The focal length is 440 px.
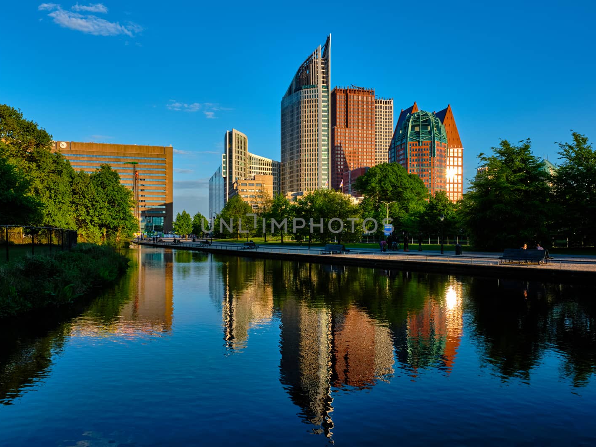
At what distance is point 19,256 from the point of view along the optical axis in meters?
22.6

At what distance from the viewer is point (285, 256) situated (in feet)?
168

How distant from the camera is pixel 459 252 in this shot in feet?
158

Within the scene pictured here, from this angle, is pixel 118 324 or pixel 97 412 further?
pixel 118 324

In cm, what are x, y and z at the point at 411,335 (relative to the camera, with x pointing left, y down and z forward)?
(-359, 354, 1396)

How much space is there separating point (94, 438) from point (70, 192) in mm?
55739

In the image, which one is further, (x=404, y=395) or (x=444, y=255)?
(x=444, y=255)

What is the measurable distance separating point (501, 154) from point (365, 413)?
54758 millimetres

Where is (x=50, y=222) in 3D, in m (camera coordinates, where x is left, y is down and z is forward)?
(27.11, -0.08, 48.36)

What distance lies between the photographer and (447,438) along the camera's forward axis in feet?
23.5

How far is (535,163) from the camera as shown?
2157 inches

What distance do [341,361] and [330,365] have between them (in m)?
0.41

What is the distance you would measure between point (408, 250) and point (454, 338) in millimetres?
47617

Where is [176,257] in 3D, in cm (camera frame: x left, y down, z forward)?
(1588, 452, 5800)

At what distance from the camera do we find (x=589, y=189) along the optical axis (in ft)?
173

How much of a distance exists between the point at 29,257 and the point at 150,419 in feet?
50.6

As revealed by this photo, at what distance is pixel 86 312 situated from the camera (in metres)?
18.2

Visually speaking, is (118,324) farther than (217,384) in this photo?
Yes

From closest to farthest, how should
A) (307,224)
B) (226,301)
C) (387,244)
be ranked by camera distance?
(226,301) < (387,244) < (307,224)

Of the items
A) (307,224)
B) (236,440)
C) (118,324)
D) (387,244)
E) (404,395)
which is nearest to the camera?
(236,440)

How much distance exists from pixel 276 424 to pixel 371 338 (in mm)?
6419

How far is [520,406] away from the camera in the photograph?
8.34 m

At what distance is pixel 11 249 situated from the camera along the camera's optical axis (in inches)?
1182
